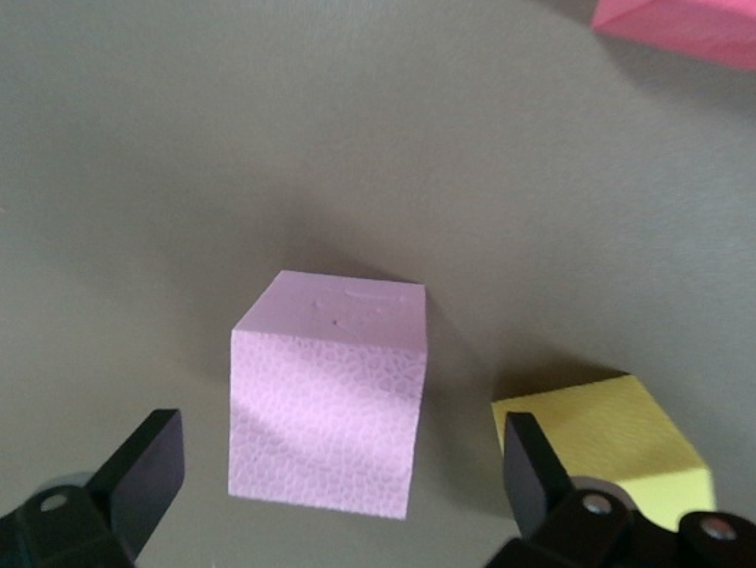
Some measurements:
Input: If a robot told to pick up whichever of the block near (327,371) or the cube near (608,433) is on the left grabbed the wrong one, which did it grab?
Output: the cube
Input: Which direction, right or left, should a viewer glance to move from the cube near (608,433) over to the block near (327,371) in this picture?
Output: left
